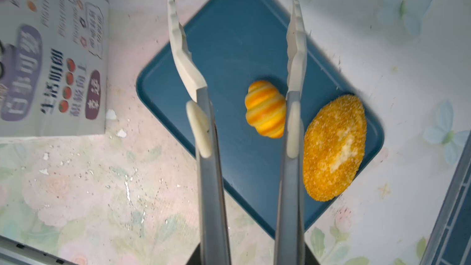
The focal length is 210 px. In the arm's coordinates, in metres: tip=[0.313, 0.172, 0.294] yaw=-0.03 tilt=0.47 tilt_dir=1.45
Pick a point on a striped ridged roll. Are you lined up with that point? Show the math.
Striped ridged roll: at (265, 101)
Where the gripper would land: (239, 162)
Error right in the picture ≈ 0.040 m
Error up in the picture ≈ 0.095 m
Picture right, in the arm's axes = (cos(yaw), sin(yaw)) = (cos(-0.03), sin(-0.03)) = (1.000, -0.030)
Picture up, in the arm's axes = (-sin(yaw), cos(yaw)) = (0.030, 1.000)
Move = error right · picture right + error up · picture up = 0.040 · (1.000, -0.030) + 0.095 · (0.030, 1.000) = (0.043, 0.094) m
New position = tip + move = (0.313, 0.172) + (0.043, 0.094) = (0.356, 0.266) m
Distance to move = √(0.043² + 0.094²) = 0.103 m
Lined up (within 0.02 m)? 0.103 ≥ 0.02, so no
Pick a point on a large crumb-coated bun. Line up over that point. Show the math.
Large crumb-coated bun: at (335, 133)
Where the gripper would land: (239, 162)
Error right in the picture ≈ 0.145 m
Error up in the picture ≈ 0.048 m
Picture right, in the arm's axes = (cos(yaw), sin(yaw)) = (cos(-0.03), sin(-0.03)) = (1.000, -0.030)
Picture up, in the arm's axes = (-sin(yaw), cos(yaw)) = (0.030, 1.000)
Move = error right · picture right + error up · picture up = 0.145 · (1.000, -0.030) + 0.048 · (0.030, 1.000) = (0.146, 0.044) m
New position = tip + move = (0.313, 0.172) + (0.146, 0.044) = (0.459, 0.216) m
Distance to move = √(0.146² + 0.044²) = 0.152 m
Already lined up (within 0.02 m)? 0.152 ≥ 0.02, so no
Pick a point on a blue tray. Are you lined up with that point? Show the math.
Blue tray: at (236, 32)
Where the gripper would land: (239, 162)
Error right in the picture ≈ -0.004 m
Error up in the picture ≈ 0.212 m
Picture right, in the arm's axes = (cos(yaw), sin(yaw)) = (cos(-0.03), sin(-0.03)) = (1.000, -0.030)
Picture up, in the arm's axes = (-sin(yaw), cos(yaw)) = (0.030, 1.000)
Move = error right · picture right + error up · picture up = -0.004 · (1.000, -0.030) + 0.212 · (0.030, 1.000) = (0.002, 0.212) m
New position = tip + move = (0.313, 0.172) + (0.002, 0.212) = (0.315, 0.384) m
Distance to move = √(0.002² + 0.212²) = 0.212 m
Lined up (within 0.02 m)? 0.212 ≥ 0.02, so no
